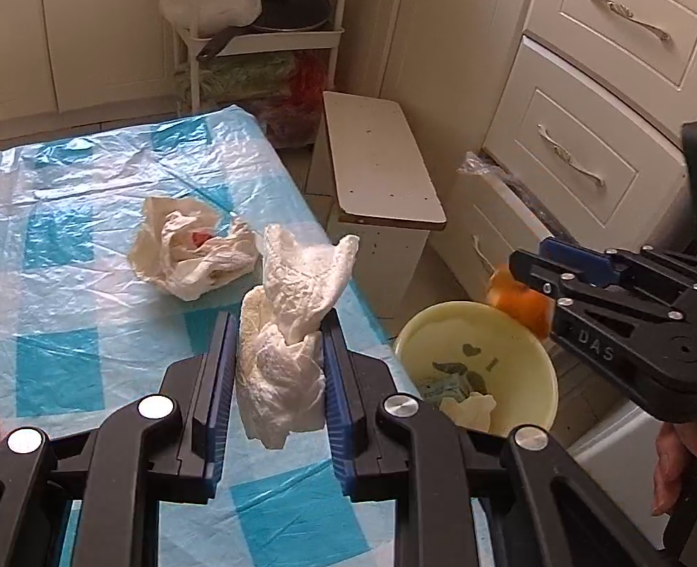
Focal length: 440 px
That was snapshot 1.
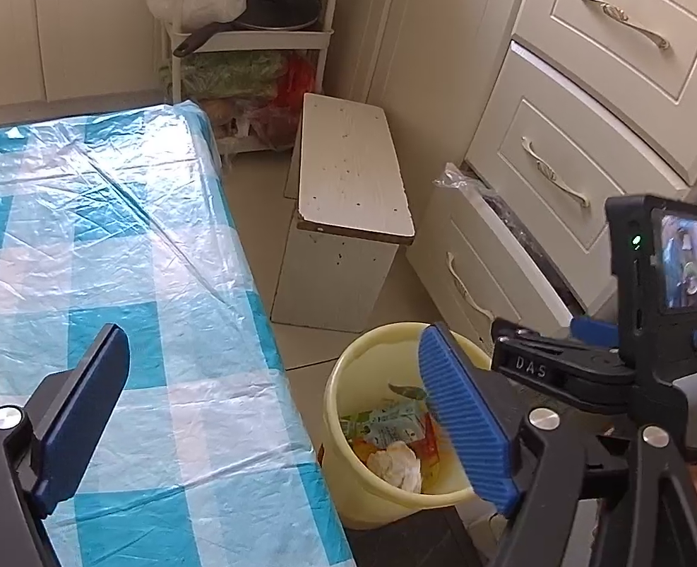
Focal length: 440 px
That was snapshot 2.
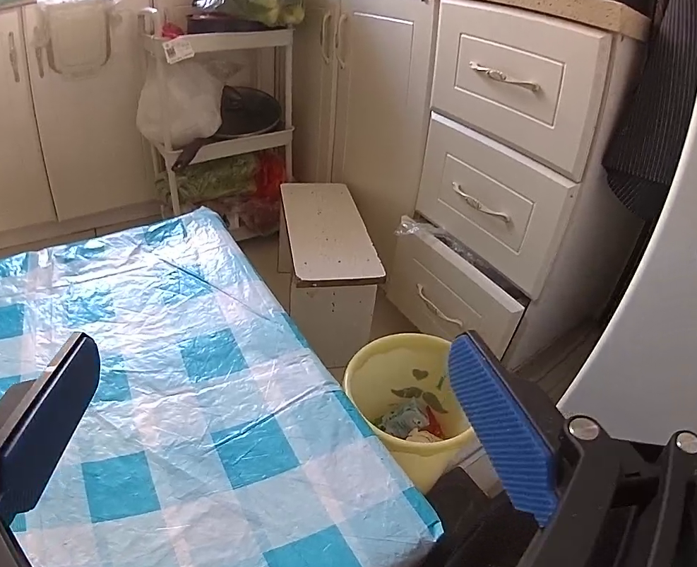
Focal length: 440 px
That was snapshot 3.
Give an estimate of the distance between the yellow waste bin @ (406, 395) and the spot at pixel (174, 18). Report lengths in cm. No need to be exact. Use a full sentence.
Between the yellow waste bin @ (406, 395) and the spot at pixel (174, 18), the distance is 110 cm.
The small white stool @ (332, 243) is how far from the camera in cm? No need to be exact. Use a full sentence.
From the lens, the small white stool @ (332, 243) is about 87 cm away.
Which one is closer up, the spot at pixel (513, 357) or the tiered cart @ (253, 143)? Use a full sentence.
Of the spot at pixel (513, 357) and the tiered cart @ (253, 143), the lower depth value goes to the spot at pixel (513, 357).
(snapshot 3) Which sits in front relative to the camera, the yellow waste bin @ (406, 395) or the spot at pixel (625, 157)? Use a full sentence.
Depth-wise, of the yellow waste bin @ (406, 395) and the spot at pixel (625, 157), the nearer is the spot at pixel (625, 157).
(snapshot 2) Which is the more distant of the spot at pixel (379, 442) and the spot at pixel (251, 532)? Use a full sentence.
Of the spot at pixel (379, 442) and the spot at pixel (251, 532), the one sitting further away is the spot at pixel (379, 442).
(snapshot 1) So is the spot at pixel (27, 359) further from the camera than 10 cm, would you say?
Yes.
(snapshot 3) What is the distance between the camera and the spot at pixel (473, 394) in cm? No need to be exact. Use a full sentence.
From the lens, the spot at pixel (473, 394) is about 10 cm away.
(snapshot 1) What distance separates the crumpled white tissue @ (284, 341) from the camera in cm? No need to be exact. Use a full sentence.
The crumpled white tissue @ (284, 341) has a depth from the camera of 11 cm.
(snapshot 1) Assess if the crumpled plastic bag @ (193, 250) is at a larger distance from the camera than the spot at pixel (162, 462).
Yes.
